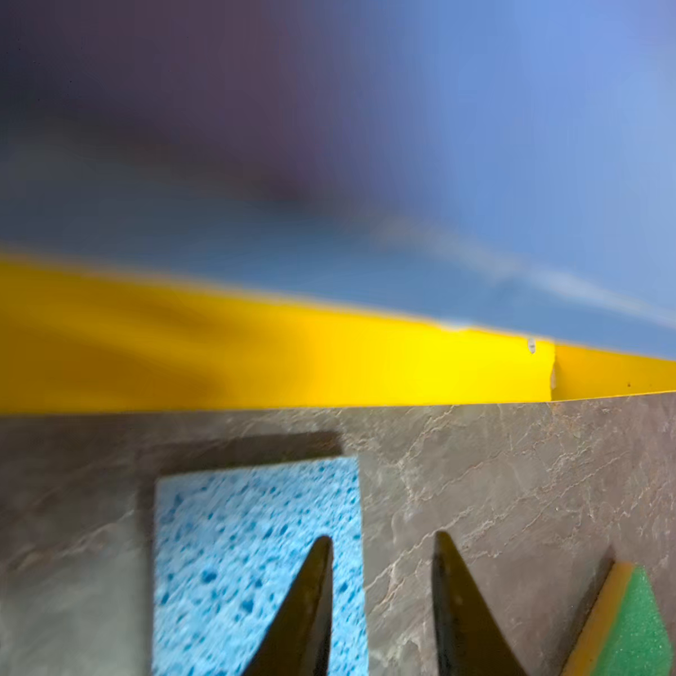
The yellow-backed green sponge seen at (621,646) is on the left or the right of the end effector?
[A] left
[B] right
[B]
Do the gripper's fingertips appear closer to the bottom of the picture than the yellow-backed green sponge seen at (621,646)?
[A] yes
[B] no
[B]
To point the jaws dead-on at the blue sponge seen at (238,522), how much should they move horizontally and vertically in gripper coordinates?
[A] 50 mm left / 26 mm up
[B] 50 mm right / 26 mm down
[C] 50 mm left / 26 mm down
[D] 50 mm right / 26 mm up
[C]
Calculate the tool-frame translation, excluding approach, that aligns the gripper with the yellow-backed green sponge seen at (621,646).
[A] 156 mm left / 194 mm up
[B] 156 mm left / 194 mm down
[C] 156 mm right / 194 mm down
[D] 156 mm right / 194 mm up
[C]
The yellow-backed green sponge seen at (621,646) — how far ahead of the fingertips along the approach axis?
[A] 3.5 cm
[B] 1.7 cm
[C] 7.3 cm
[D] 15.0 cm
[C]
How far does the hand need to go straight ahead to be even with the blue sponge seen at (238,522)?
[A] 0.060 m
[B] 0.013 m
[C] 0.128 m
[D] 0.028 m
[D]
